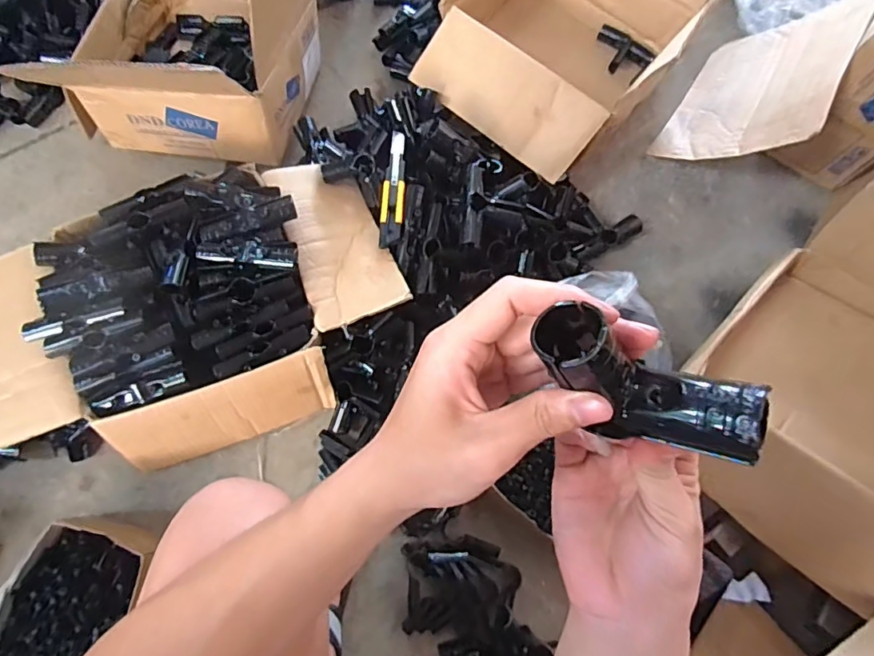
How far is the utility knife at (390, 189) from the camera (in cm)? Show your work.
Edge pixels: (400, 132), (388, 248)
Actual size across the line of sight ≈ 17.1 cm
Size in pixels = sqrt((400 - 388)^2 + (248 - 132)^2) = 117 px
Focal length ≈ 530 px
Distance from the camera = focal length * actual size / size in pixels = 530 * 17.1 / 117 = 77.5 cm
